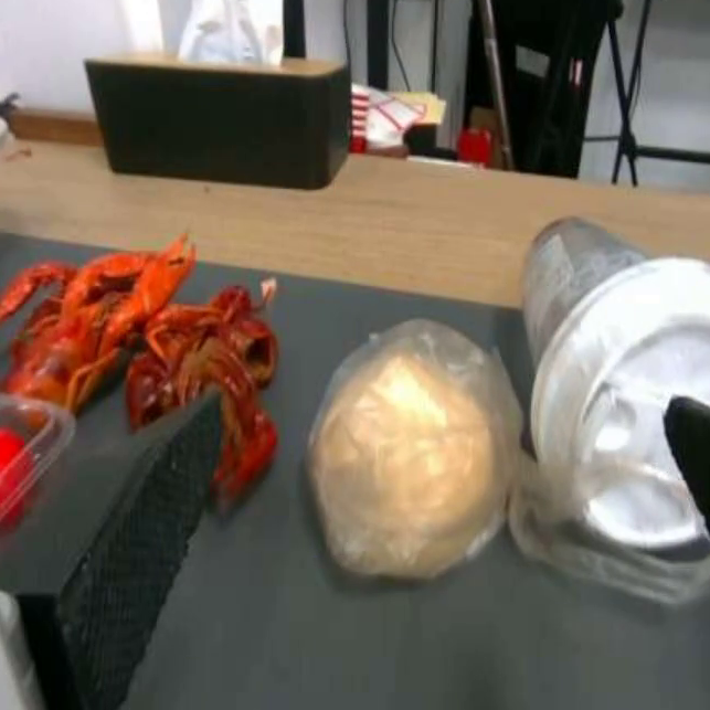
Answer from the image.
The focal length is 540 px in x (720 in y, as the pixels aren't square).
What's the actual width across the paper ball (centimeters)?
=> 9.1 cm
What's the distance to the paper ball from the camera position (centimeters)?
=> 20.1 cm
Distance of the cup from the lens (centimeters)?
=> 18.3 cm
